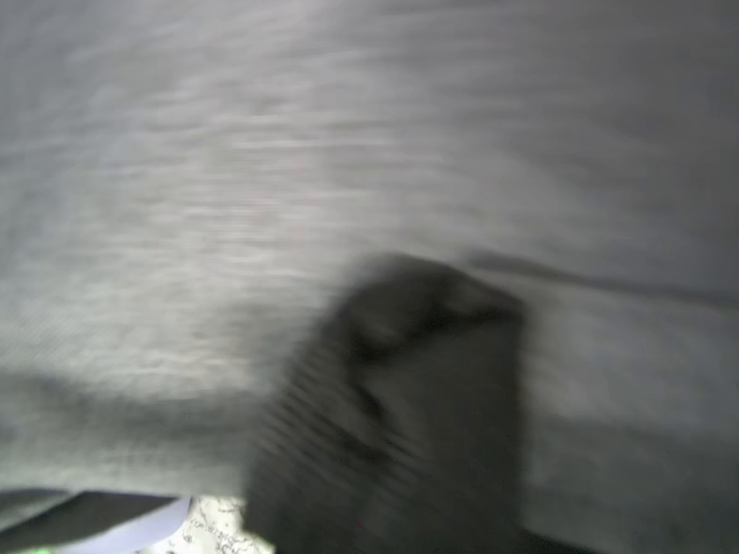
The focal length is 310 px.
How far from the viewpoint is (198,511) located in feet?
0.460

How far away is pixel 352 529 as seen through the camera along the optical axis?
0.060 metres

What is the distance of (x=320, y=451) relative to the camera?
10.2 cm

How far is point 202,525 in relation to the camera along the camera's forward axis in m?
0.142

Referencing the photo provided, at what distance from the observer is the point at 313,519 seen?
2.41 inches
